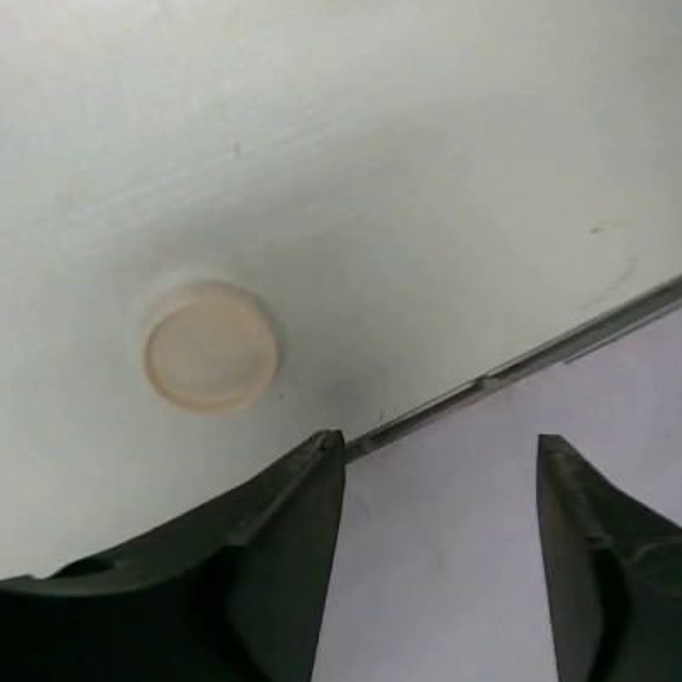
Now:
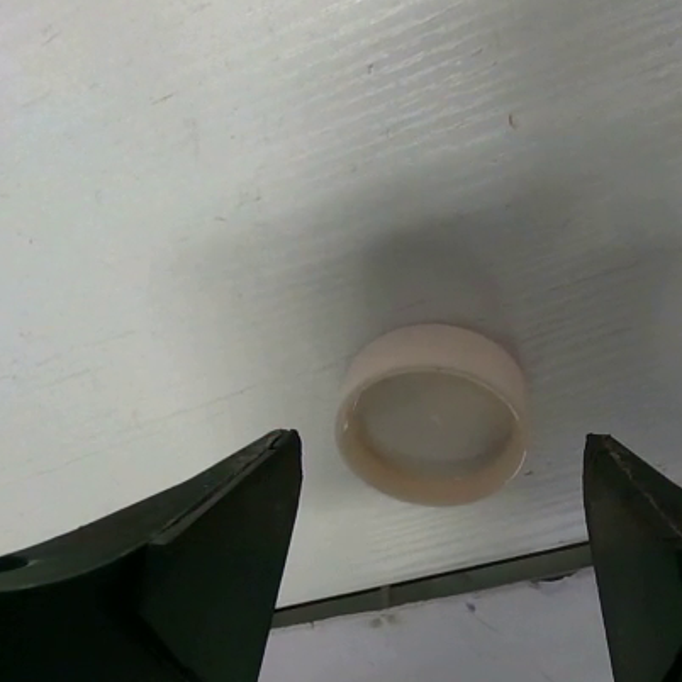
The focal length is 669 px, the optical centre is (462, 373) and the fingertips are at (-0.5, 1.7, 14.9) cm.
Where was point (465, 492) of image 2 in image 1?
[239, 398]
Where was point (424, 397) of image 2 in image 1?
[200, 332]
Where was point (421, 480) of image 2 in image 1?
[206, 398]
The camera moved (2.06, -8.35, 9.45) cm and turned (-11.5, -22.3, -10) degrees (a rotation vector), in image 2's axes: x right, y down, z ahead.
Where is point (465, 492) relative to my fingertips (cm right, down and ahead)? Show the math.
Match in image 1: (239, 398)
Lens distortion: small
Without the rotation = (239, 398) rotated by (11.5, 22.3, 10) degrees = (516, 248)
Shift in y = 248 - 492 = -244 px
Pixels from centre = 248 - 373 = -125 px
Depth = (focal length × move down - pixels from centre × move ahead) / shift = (669 × (-8.35) - (-125) × 9.45) / (-244) = (-5586.15 - (-1181.25)) / (-244) = -4404.9 / (-244) = 18.1 cm
Right of the camera = (x - centre x) × depth / focal length = (465 - 462) × 18.1 / 669 = 0.1 cm
Down from the camera = (y - centre y) × depth / focal length = (492 - 373) × 18.1 / 669 = 3.2 cm
Offset = (right, down, depth) - fingertips = (0.1, 3.2, 18.1) - (-0.5, 1.7, 14.9) = (0.6, 1.5, 3.2) cm
Between the fingers? no
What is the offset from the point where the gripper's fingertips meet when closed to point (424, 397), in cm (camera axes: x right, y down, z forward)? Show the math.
Match in image 1: (200, 332)
Lens distortion: small
Without the rotation = (200, 332) rotated by (11.5, 22.3, 10) degrees = (490, 179)
Shift in y = 179 - 397 = -218 px
Pixels from centre = 179 - 373 = -194 px
Depth = (focal length × move down - pixels from centre × move ahead) / shift = (669 × (-8.35) - (-194) × 9.45) / (-218) = (-5586.15 - (-1833.3)) / (-218) = -3752.85 / (-218) = 17.2 cm
Right of the camera = (x - centre x) × depth / focal length = (424 - 462) × 17.2 / 669 = -1.0 cm
Down from the camera = (y - centre y) × depth / focal length = (397 - 373) × 17.2 / 669 = 0.6 cm
Offset = (right, down, depth) - fingertips = (-1.0, 0.6, 17.2) - (-0.5, 1.7, 14.9) = (-0.5, -1.1, 2.3) cm
Between the fingers? no
